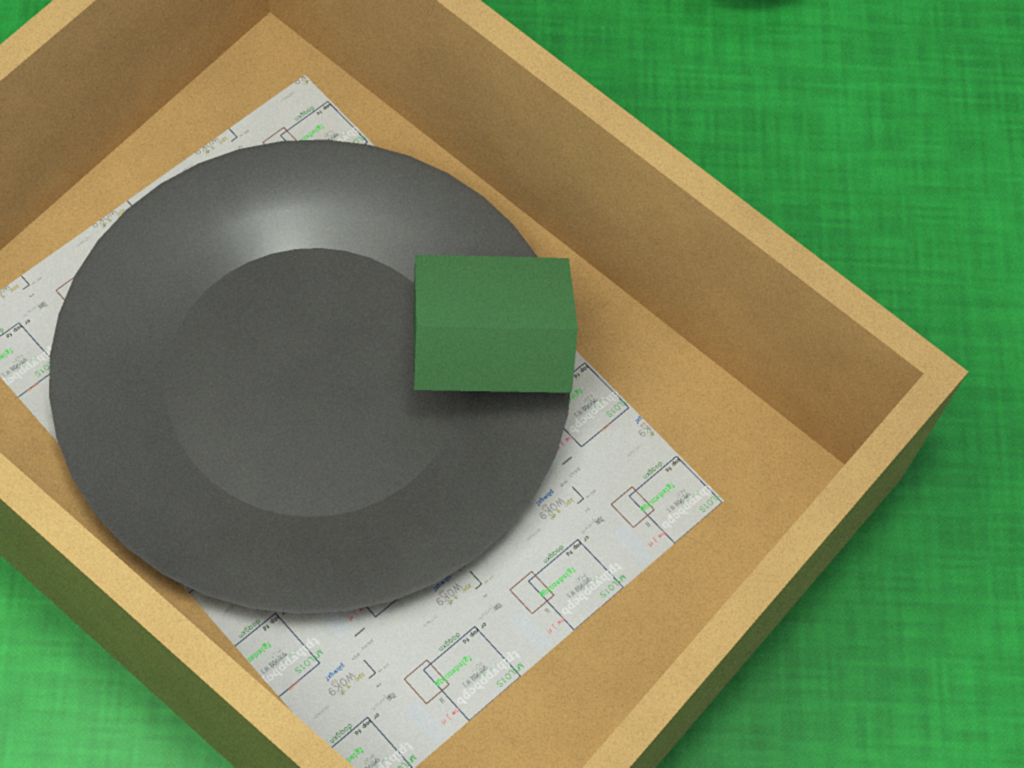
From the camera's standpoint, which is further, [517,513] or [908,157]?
[908,157]

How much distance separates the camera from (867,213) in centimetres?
101.1

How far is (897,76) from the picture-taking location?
3.427 ft

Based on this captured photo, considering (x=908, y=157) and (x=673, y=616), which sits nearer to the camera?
(x=673, y=616)

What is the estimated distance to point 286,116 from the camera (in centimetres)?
101.0

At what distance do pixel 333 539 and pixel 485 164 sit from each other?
20.0 centimetres

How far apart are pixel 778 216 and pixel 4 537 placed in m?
0.398

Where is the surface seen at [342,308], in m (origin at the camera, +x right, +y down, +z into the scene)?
(-0.079, -0.035, 0.965)

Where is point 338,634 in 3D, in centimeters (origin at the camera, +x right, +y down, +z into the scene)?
(-7.6, 11.0, 90.5)

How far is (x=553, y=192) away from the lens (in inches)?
37.76

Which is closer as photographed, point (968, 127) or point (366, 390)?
point (366, 390)

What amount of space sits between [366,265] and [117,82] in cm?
14.3

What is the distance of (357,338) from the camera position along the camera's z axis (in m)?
0.959

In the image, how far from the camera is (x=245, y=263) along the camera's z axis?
97.2 cm

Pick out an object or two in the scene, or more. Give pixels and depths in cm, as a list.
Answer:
- plate (289, 382): 94.8 cm

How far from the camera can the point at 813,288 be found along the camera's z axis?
856 mm

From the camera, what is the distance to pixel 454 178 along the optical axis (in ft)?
3.212

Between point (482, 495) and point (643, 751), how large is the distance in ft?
0.598
